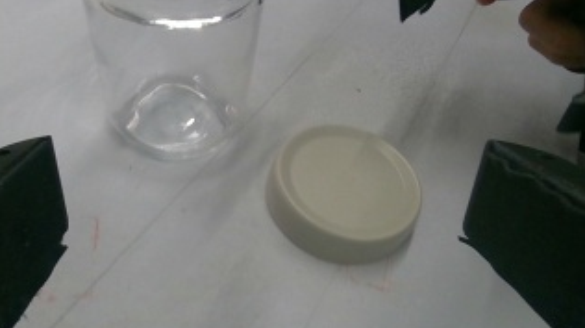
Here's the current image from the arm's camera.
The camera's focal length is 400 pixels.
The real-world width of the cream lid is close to 8.3cm.
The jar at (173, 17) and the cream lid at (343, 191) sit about 12.1cm from each other.
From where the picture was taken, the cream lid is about 21.5cm away.
